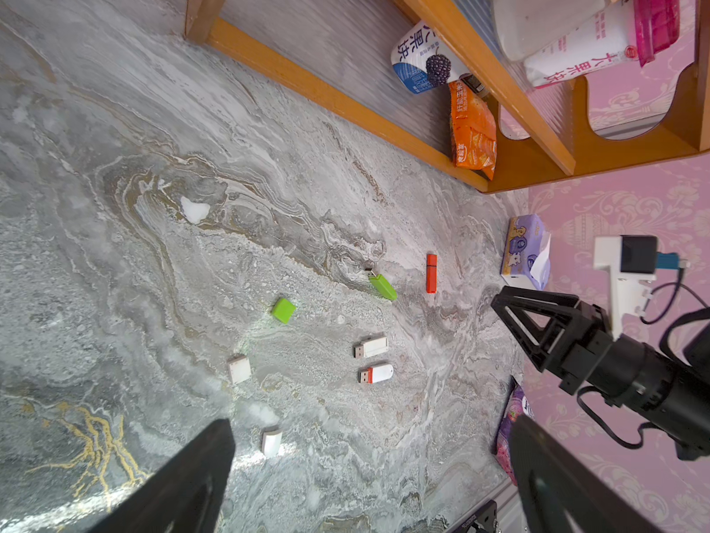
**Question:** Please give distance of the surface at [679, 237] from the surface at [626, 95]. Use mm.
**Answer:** Around 286 mm

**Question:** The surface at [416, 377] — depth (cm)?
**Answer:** Around 43.0 cm

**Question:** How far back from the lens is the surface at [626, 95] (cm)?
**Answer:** Around 54.5 cm

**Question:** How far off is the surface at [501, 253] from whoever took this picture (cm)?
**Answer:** Around 62.4 cm

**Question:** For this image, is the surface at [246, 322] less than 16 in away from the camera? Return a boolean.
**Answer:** True

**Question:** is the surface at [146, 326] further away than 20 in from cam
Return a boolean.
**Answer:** False

